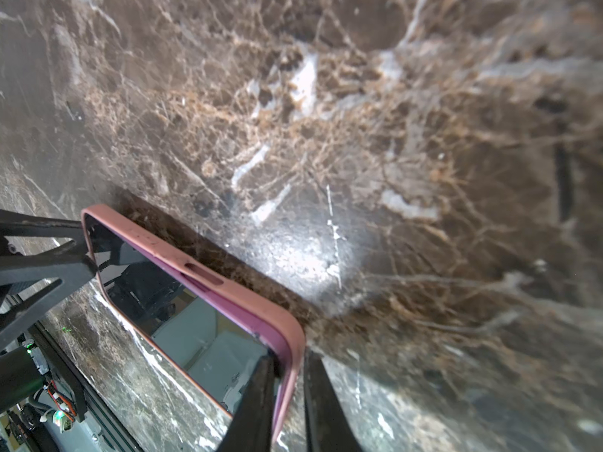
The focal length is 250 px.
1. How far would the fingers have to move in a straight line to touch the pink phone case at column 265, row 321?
Approximately 1.8 centimeters
